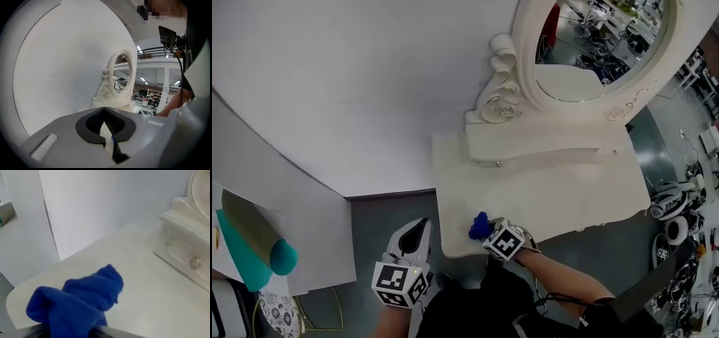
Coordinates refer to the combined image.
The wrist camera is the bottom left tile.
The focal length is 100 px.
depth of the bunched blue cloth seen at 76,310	7.2 cm.
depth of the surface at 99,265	19.2 cm.
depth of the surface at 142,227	37.5 cm.
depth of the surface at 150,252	24.6 cm.
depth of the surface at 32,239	71.0 cm.
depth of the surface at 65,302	7.2 cm.
